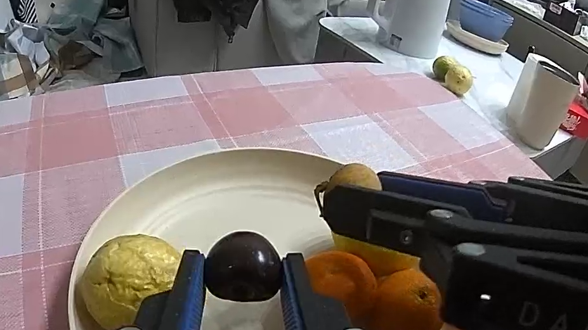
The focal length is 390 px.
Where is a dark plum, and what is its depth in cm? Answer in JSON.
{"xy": [244, 263], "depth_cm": 11.8}
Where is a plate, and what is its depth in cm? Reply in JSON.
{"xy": [205, 197], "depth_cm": 28.3}
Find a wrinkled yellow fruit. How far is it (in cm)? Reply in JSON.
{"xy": [134, 266], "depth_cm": 17.4}
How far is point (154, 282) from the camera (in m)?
0.17
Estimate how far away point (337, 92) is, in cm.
45.8
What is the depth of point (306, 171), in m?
0.30
